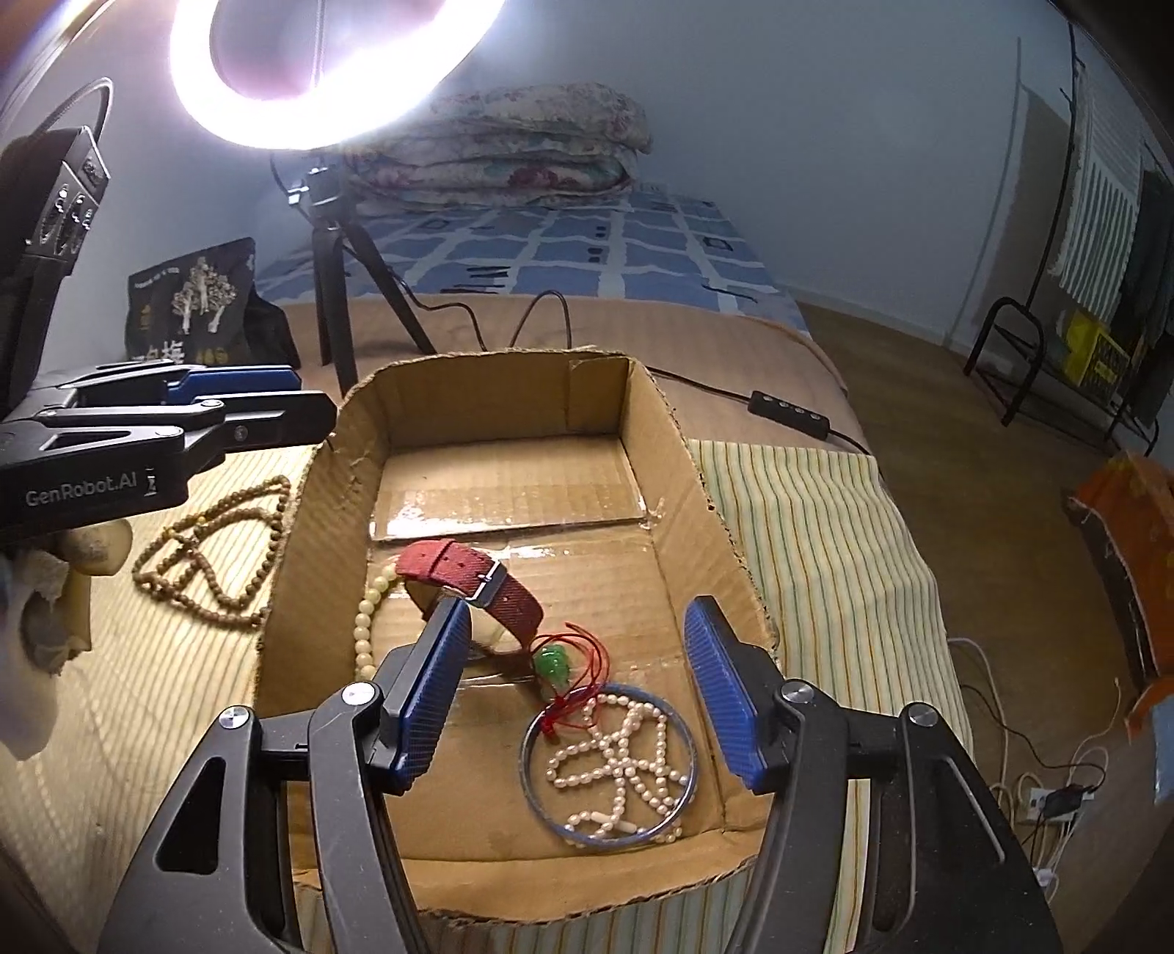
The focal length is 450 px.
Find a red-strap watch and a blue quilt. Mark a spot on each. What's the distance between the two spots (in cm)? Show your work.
Red-strap watch: pixel (446, 564), depth: about 15.9 cm
Blue quilt: pixel (650, 243), depth: about 72.3 cm
Offset in the image plane: about 50.2 cm
Depth offset = 72.3 - 15.9 = 56.4 cm
Total distance = sqrt(offset in the image plane^2 + depth offset^2) = sqrt(50.2^2 + 56.4^2) = 75.5 cm
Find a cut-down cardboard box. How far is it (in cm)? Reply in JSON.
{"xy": [552, 461], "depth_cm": 27.5}
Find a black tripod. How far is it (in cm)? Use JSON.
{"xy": [328, 203], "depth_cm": 24.0}
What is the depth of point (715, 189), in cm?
119.6
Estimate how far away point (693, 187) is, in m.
1.204
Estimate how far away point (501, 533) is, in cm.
23.6
